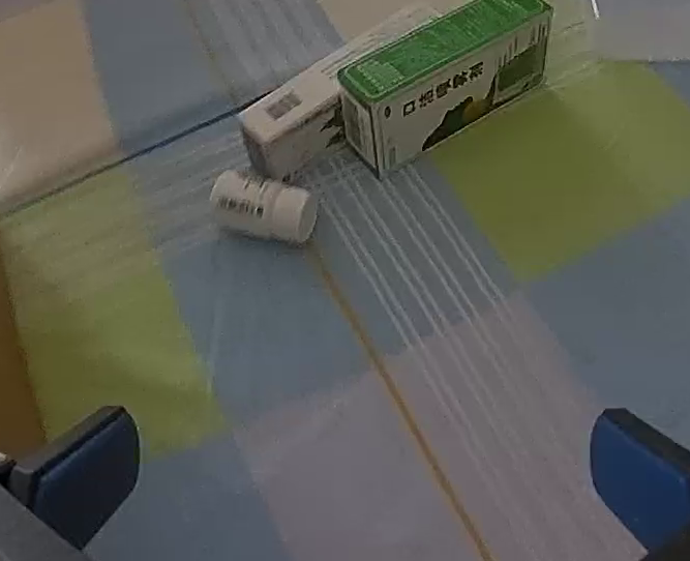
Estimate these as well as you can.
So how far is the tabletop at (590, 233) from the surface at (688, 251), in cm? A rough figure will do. 5 cm
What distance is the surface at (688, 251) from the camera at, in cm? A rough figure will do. 34 cm
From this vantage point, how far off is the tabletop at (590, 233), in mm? 355 mm
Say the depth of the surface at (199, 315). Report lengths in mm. 353 mm
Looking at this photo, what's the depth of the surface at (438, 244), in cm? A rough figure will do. 36 cm
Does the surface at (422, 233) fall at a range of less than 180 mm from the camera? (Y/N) N
